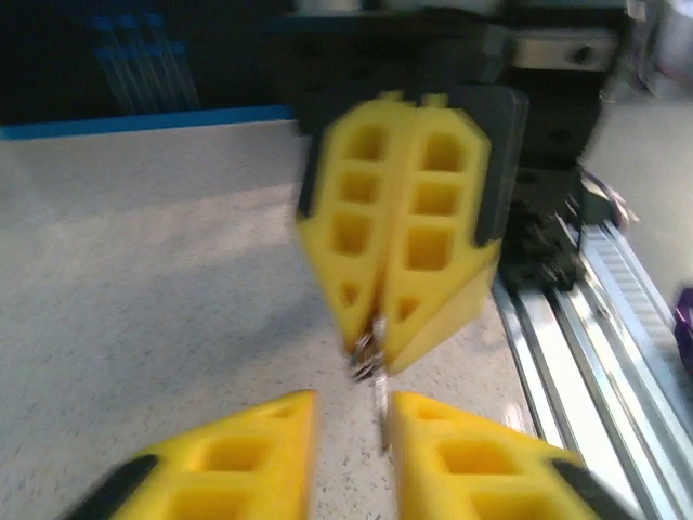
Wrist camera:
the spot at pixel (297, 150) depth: 55.0 cm
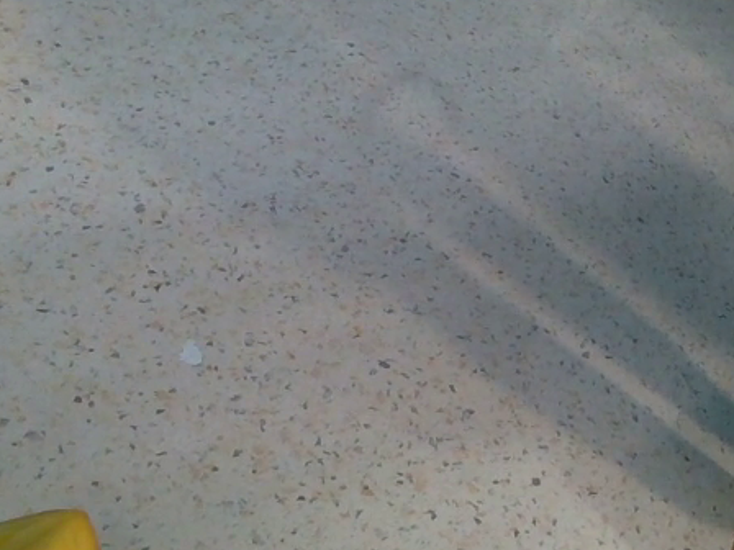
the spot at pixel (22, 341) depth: 22.2 cm
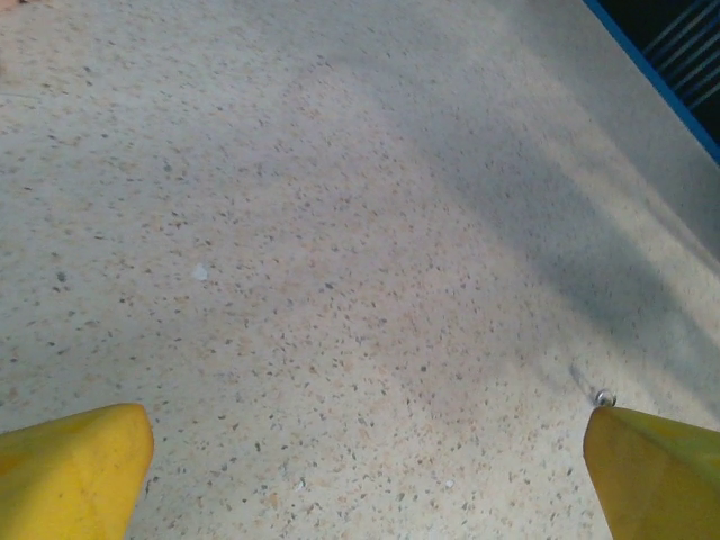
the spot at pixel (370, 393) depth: 24.1 cm
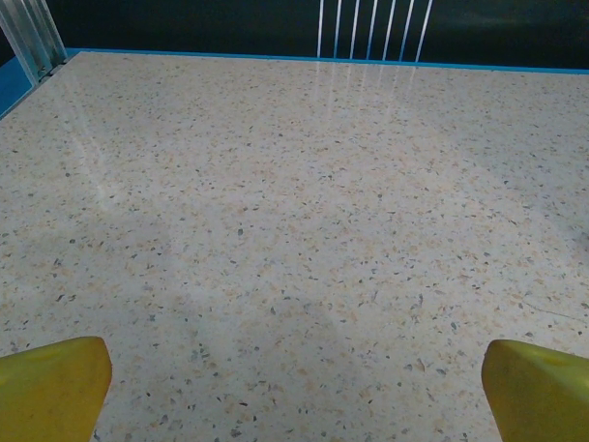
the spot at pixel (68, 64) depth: 38.6 cm
